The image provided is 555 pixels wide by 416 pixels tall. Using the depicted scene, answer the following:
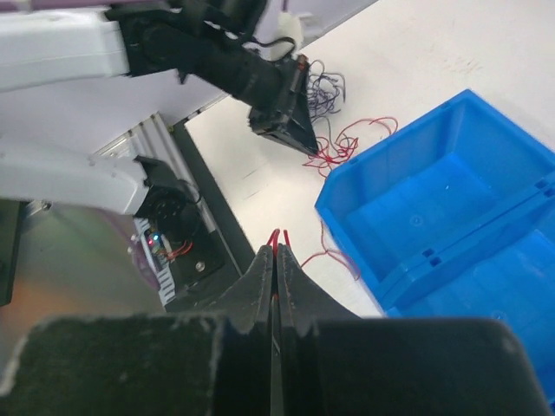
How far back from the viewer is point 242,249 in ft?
1.755

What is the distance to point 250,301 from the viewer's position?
86mm

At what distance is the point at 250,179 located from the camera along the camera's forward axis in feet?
1.933

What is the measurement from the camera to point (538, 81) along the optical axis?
51.7 cm

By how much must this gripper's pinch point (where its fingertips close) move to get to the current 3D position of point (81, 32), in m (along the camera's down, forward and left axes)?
(-0.171, 0.135, 0.167)

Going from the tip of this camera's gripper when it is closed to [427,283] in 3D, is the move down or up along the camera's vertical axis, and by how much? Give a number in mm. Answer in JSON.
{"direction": "down", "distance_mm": 61}

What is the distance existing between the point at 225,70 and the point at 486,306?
0.407 meters

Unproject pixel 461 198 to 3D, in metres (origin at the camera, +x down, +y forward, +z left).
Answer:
(-0.020, 0.467, -0.254)

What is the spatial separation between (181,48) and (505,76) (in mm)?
507

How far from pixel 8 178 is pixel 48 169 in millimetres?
34

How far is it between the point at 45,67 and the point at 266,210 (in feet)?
1.121

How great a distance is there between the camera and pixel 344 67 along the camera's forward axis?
64.6 centimetres

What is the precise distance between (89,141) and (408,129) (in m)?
0.639

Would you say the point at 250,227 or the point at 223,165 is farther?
the point at 223,165

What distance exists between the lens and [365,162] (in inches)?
16.58

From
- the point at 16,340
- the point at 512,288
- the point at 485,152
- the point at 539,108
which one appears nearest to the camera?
the point at 512,288

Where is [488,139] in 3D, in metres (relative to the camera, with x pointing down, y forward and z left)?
(-0.090, 0.414, -0.260)

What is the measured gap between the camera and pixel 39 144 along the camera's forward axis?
13.80 inches

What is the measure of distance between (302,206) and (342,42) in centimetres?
37.6

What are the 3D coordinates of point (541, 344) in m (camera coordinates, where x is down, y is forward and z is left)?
(0.145, 0.368, -0.289)

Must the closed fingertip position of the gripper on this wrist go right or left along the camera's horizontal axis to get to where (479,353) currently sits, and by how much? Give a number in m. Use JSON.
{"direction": "right", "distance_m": 0.020}

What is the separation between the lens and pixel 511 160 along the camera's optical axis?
395 millimetres

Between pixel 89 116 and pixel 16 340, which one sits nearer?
pixel 16 340

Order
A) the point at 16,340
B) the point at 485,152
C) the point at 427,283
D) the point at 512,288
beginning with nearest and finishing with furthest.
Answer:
the point at 427,283, the point at 512,288, the point at 485,152, the point at 16,340

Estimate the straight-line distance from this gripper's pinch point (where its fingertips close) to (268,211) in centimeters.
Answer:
40.2

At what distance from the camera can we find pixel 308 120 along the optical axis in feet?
1.492
